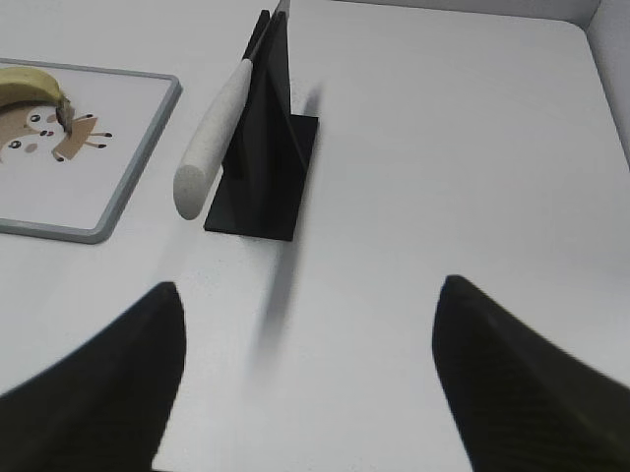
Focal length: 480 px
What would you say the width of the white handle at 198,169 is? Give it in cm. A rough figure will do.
About 2 cm.
